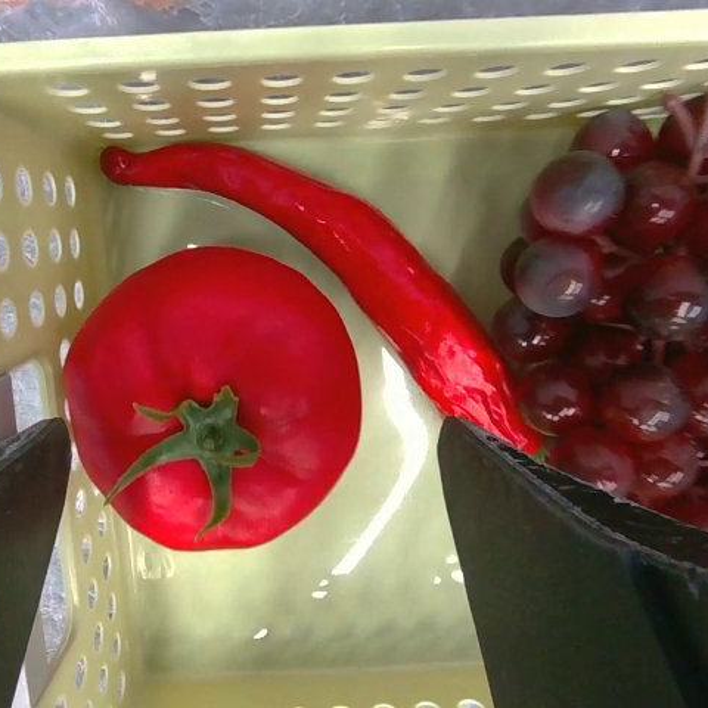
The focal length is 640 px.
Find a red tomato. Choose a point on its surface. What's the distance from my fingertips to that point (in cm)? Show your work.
Where the fingertips would meet: pixel (254, 435), depth ≈ 14.9 cm
Red tomato: pixel (211, 347), depth ≈ 14.6 cm
Forward = object depth − fingertip depth = 14.6 − 14.9 = -0.3 cm
Right of the fingertips ≈ -1.0 cm
Down from the fingertips ≈ -2.1 cm
Straight-line distance = √(forward² + right² + down²) = √((-0.3)² + (-1.0)² + (-2.1)²) = 2.3 cm
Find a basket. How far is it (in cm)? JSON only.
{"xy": [419, 111], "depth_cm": 16.6}
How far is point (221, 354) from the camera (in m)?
0.146
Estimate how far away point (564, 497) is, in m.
0.096
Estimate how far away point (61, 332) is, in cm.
16.9
